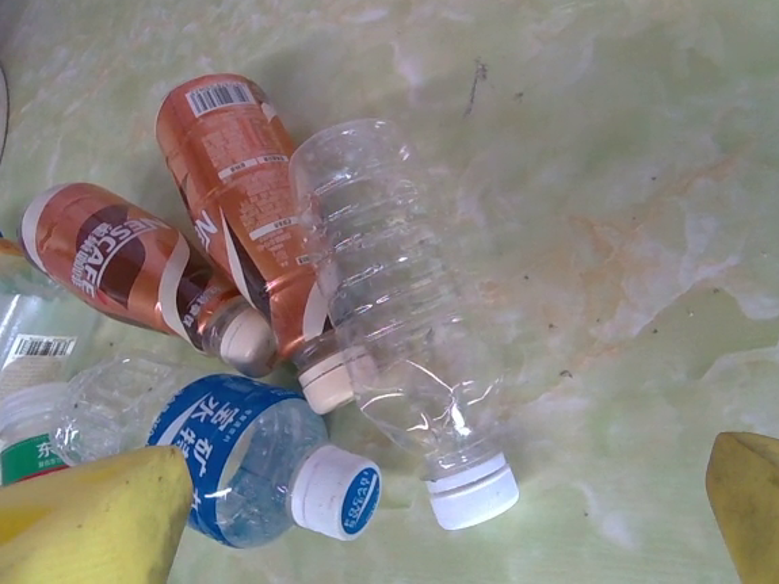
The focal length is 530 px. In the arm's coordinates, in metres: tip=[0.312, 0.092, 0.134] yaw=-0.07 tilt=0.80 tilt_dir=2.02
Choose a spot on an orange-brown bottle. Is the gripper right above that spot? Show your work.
Orange-brown bottle: pixel (118, 258)
Going straight down, the gripper lands at: (593, 421)
Offset right in the image ≈ -0.210 m
Offset up in the image ≈ 0.079 m
Image right, in the arm's axes = (cos(yaw), sin(yaw)) = (cos(-0.07), sin(-0.07)) = (0.998, -0.070)
Image up, in the arm's axes = (-sin(yaw), cos(yaw)) = (0.070, 0.998)
Move = offset right × image right + offset up × image up = -0.210 × (0.998, -0.070) + 0.079 × (0.070, 0.998) = (-0.204, 0.094) m
Target = tip + move = (0.312, 0.092) + (-0.204, 0.094) = (0.108, 0.186) m
Distance to move = √((-0.204)² + 0.094²) = 0.225 m
Lined up (within 0.02 m)? 0.225 ≥ 0.02, so no
